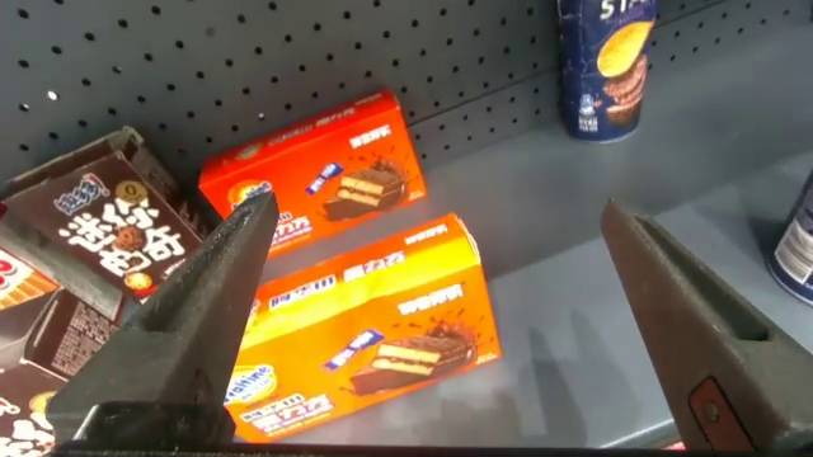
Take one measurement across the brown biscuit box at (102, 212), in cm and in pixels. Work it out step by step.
True size ≈ 10.1 cm
Endpoints: (67, 251), (154, 158)
Apparent size = √((154 - 67)² + (251 - 158)²) = 127 px
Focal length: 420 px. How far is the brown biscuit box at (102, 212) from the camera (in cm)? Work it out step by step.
Distance = focal length · true size / apparent size = 420 · 10.1 / 127 = 33.4 cm
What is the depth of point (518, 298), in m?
0.30
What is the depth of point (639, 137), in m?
0.39
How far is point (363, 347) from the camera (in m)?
0.23
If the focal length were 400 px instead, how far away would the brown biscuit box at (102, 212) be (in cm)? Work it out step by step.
Distance = focal length · true size / apparent size = 400 · 10.1 / 127 = 31.8 cm
